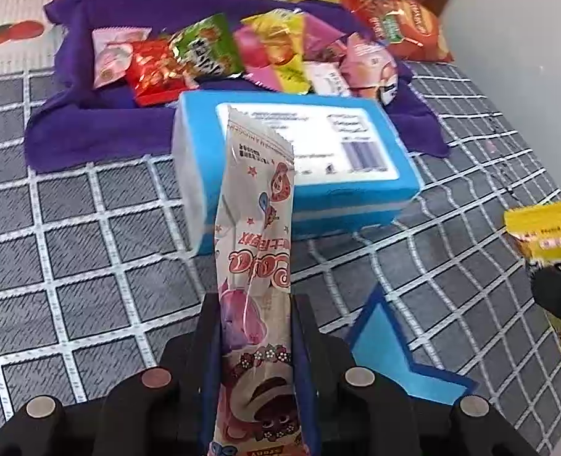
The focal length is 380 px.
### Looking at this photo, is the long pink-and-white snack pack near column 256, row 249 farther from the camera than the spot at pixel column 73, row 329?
no

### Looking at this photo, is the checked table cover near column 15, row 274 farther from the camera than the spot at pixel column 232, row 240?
yes

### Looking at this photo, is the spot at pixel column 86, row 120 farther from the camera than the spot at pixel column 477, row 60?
no

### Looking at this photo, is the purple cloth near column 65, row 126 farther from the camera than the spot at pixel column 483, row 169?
no

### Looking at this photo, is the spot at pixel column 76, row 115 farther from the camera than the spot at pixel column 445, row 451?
yes

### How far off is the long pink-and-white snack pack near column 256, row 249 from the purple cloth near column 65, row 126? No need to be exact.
177 millimetres

